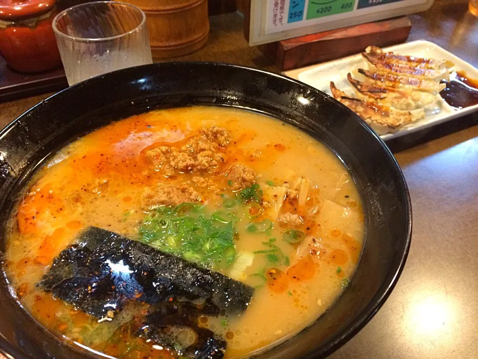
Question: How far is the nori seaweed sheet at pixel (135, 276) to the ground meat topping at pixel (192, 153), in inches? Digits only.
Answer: 3.5

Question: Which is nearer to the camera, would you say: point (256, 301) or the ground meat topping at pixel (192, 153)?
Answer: point (256, 301)

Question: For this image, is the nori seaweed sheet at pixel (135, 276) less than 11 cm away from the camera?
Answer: No

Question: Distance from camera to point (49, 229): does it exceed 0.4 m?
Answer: No

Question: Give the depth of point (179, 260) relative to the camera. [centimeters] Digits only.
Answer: 25.6

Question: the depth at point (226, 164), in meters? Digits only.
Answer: 0.306

